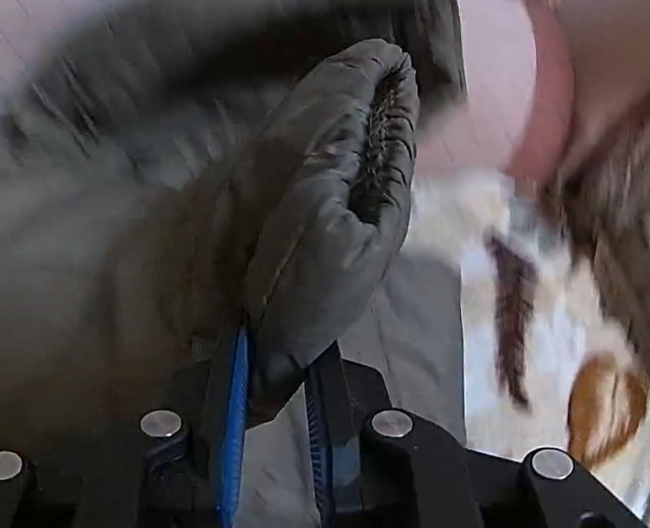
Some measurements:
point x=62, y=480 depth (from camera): 0.06 metres
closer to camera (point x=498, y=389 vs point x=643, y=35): point x=498, y=389
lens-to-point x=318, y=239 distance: 0.09 metres
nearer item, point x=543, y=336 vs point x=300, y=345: point x=300, y=345
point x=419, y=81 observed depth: 0.37 metres
